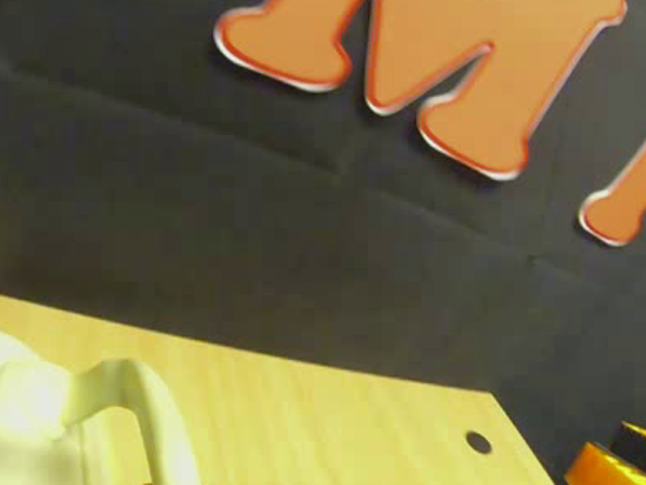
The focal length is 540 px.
depth order the point at (460, 265) vs the point at (546, 342) - farther: The point at (546, 342).
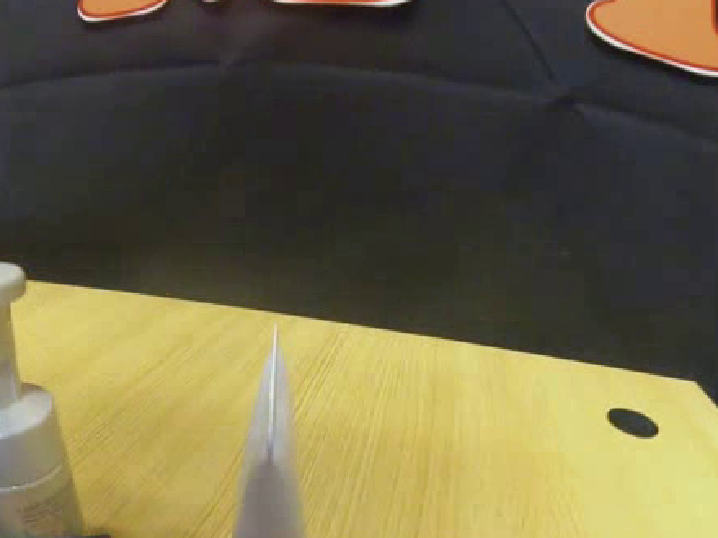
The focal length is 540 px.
depth order the point at (278, 276) vs the point at (495, 157) - farther: The point at (278, 276).
